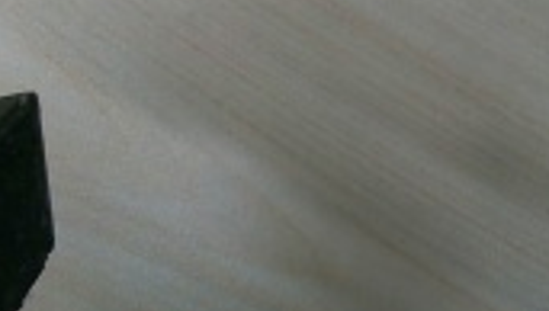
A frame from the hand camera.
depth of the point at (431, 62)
Somewhere near 128 mm.
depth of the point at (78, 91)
Somewhere near 138 mm.
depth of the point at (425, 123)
Somewhere near 130 mm.
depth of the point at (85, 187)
Somewhere near 142 mm.
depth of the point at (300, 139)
Somewhere near 134 mm.
